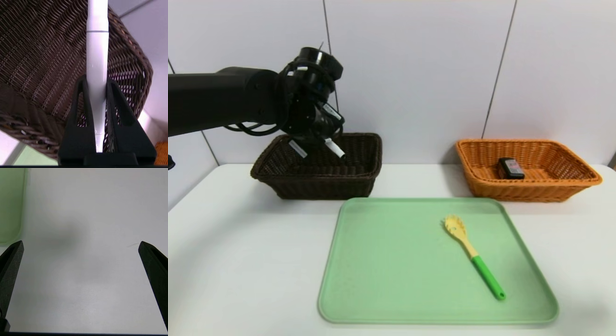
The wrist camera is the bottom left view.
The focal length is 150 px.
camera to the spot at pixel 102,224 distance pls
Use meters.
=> Roughly 0.277 m.
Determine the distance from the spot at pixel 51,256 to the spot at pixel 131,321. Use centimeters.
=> Just about 18.6 cm.
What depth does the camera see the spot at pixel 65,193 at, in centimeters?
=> 26.8 cm.
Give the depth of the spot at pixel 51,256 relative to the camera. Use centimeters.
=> Close to 26.2 cm.
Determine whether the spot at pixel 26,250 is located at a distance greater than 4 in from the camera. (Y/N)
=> Y
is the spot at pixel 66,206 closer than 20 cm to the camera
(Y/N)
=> N
